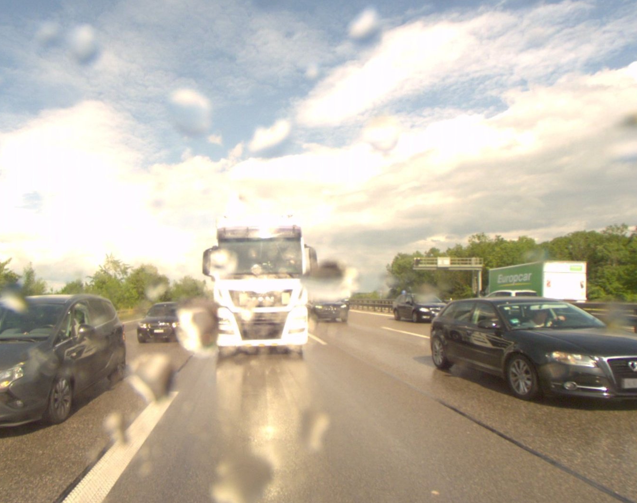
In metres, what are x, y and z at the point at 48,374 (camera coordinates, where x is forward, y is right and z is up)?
(4.54, -3.20, -1.43)

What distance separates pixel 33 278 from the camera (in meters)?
29.1

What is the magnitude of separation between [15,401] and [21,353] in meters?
0.78

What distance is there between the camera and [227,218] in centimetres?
1116

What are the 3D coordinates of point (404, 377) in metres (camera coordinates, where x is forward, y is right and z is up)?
(8.53, 1.57, -2.44)

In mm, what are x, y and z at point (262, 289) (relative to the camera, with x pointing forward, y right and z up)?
(11312, -1550, -1003)

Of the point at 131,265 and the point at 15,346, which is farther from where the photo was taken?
the point at 131,265

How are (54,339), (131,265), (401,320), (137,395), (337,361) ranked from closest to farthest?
(54,339), (137,395), (337,361), (401,320), (131,265)

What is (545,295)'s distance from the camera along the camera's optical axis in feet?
81.1

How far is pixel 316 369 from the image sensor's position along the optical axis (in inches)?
375

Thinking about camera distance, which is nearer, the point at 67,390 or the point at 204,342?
the point at 67,390

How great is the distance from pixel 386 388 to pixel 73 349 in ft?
16.7

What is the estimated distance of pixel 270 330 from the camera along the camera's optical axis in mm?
10993

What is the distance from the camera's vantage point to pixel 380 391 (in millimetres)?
7350

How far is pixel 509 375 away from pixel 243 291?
6673 mm

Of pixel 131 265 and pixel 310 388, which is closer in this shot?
pixel 310 388

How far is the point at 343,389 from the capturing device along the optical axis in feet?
24.5

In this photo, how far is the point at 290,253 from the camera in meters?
13.2

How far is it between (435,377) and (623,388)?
9.93ft

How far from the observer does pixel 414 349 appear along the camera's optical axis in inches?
498

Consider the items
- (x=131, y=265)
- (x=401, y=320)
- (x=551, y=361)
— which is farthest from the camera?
(x=131, y=265)

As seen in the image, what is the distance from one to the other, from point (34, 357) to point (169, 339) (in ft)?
32.1

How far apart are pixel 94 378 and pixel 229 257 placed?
6190 mm
